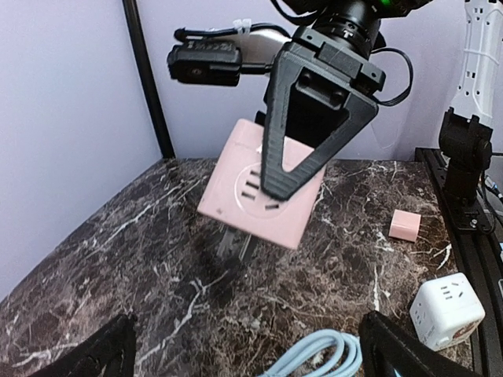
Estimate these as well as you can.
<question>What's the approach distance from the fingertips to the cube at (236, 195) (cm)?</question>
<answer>6.7 cm</answer>
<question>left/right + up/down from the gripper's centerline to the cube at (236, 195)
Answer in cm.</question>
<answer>Left: 0.7 cm / up: 2.5 cm</answer>
